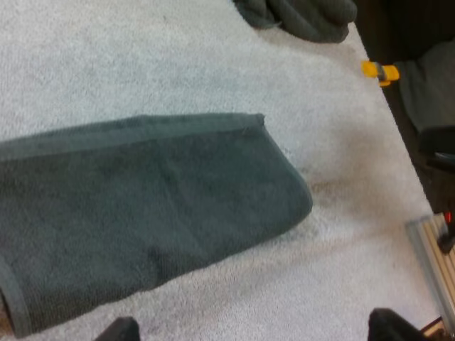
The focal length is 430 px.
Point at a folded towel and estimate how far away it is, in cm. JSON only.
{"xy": [143, 206], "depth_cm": 33.4}
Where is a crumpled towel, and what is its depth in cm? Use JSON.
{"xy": [298, 14], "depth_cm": 57.2}
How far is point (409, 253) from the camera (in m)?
0.564
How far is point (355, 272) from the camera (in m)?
0.484
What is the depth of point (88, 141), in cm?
32.8
